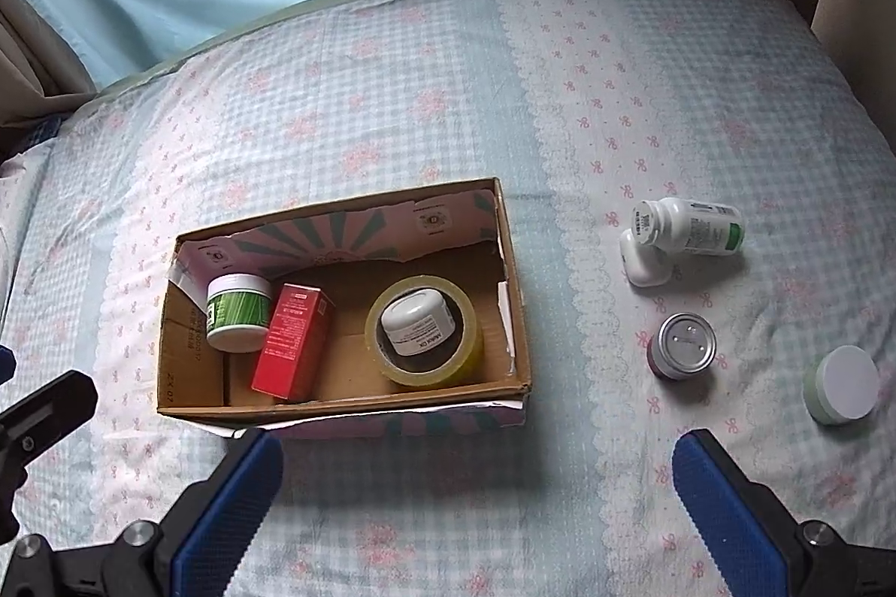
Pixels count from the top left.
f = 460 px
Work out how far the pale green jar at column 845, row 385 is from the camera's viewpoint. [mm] Approximately 308 mm.
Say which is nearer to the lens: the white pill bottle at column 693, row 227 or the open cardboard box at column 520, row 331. The open cardboard box is the nearer one.
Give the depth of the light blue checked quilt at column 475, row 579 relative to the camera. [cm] 33.6 cm, roughly.
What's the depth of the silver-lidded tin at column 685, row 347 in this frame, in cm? Estimated at 35.2 cm.
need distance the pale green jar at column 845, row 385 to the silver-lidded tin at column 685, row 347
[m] Looks like 0.164 m.
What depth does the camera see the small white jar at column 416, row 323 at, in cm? 36.1 cm or so.
